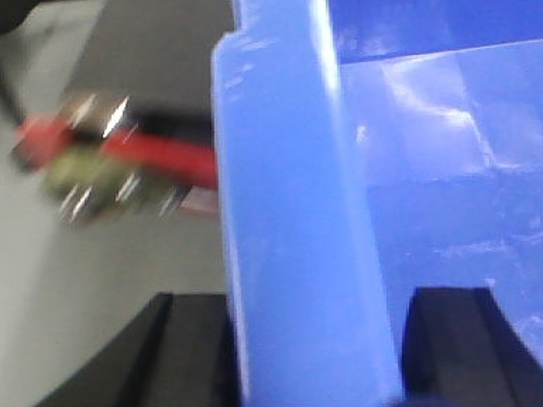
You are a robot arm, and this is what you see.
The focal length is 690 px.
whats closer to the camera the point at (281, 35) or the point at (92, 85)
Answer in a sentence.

Measured from the camera, the closer of the point at (281, 35) and the point at (92, 85) is the point at (281, 35).

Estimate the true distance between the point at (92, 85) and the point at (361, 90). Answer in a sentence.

Between the point at (92, 85) and the point at (361, 90), the distance is 32.7 centimetres.

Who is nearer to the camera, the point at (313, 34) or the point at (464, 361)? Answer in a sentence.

The point at (313, 34) and the point at (464, 361) differ in depth, and the closer of them is the point at (464, 361).

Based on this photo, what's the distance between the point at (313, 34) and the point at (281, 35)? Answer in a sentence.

The point at (281, 35) lies at a distance from the point at (313, 34) of about 0.5 centimetres.

